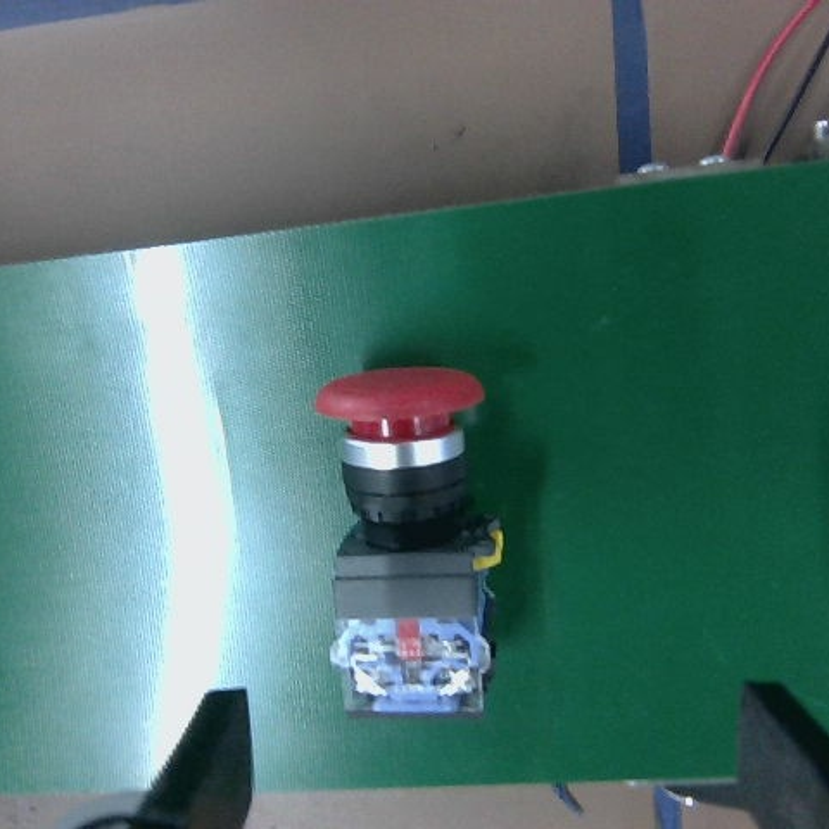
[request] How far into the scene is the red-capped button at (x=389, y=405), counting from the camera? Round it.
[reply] 18 centimeters.
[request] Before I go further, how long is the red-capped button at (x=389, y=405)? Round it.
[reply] 4 centimeters.
